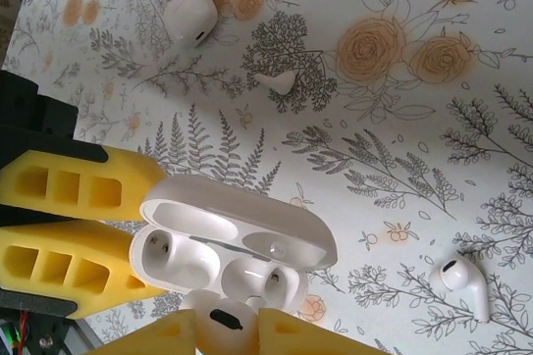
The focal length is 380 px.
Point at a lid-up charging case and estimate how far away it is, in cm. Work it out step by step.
Location: (235, 242)
Opposite edges: (149, 224), (325, 267)
Span in pixels = √((325 - 149)² + (267 - 224)²) = 181 px
Actual span ≈ 5.6 cm
Distance from the camera = focal length · actual span / span in pixels = 380 · 5.6 / 181 = 11.8 cm
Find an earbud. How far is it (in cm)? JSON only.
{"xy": [459, 274], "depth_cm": 17.8}
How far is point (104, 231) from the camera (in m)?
0.14
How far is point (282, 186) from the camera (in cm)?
25.7
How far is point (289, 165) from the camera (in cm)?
25.6
